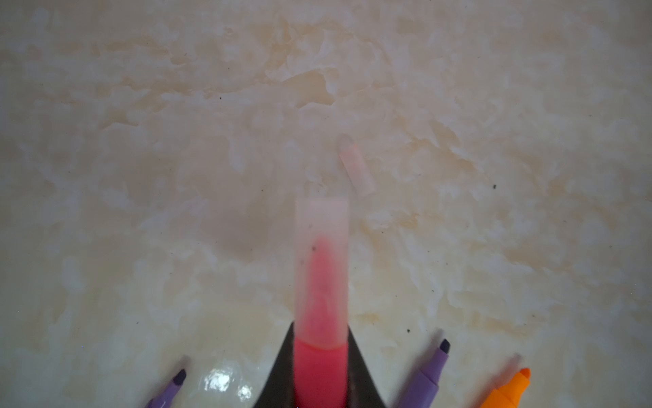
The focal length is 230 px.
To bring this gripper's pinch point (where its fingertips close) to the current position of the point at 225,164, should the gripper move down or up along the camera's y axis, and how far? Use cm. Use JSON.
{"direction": "up", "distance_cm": 7.8}

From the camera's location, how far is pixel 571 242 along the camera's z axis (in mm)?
180

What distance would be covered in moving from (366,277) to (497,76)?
193 millimetres

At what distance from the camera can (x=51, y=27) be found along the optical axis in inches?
7.04

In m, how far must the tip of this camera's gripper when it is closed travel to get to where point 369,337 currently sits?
0.089

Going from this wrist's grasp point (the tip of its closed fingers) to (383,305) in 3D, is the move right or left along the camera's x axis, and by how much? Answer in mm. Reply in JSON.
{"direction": "right", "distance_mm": 49}

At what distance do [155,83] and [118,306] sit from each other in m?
0.156

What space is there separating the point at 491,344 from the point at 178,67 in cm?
31.0

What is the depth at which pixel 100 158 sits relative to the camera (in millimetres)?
169

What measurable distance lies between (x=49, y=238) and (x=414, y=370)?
275 millimetres

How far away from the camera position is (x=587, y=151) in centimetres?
18.9

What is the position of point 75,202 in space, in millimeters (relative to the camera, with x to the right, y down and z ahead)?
(-175, -1, 165)

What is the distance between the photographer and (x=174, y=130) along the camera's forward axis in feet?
0.571

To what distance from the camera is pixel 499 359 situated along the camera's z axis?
6.58 inches

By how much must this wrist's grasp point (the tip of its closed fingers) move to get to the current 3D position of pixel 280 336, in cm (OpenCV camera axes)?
(-2.5, 3.7, 6.7)

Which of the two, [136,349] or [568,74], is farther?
[568,74]

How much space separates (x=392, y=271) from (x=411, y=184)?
0.065m

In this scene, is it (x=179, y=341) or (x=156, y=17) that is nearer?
(x=179, y=341)

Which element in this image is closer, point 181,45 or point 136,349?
point 136,349

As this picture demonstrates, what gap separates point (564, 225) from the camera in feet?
0.594

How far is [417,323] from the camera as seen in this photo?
0.167 metres

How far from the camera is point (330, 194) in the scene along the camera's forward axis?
0.571ft

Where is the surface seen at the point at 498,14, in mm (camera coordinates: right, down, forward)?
(159, -155, 199)

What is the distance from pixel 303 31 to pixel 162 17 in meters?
0.114

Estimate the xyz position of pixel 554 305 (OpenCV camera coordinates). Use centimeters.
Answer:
(18.1, 7.2, 17.4)
